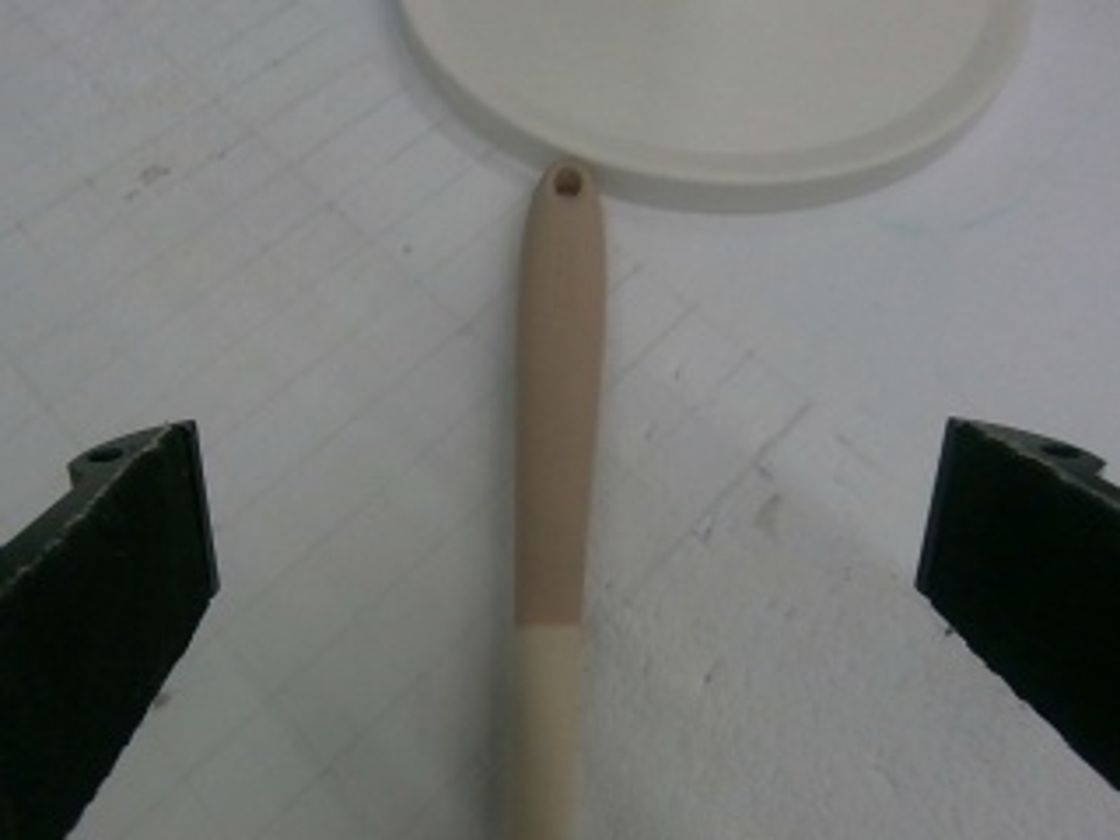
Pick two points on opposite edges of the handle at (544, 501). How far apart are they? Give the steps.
Physical size ≈ 1.6 cm
Opposite edges: (515, 500), (588, 504)
Size in the image = sqrt((588 - 515)^2 + (504 - 500)^2) = 73 px
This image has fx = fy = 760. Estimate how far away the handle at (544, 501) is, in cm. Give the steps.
Depth = focal length * physical size / size in the image = 760 * 1.6 / 73 = 16.7 cm
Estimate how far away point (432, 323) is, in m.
0.204
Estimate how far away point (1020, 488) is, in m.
0.079
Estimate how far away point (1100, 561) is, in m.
0.070
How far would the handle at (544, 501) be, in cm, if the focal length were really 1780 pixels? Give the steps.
Depth = focal length * physical size / size in the image = 1780 * 1.6 / 73 = 39.0 cm
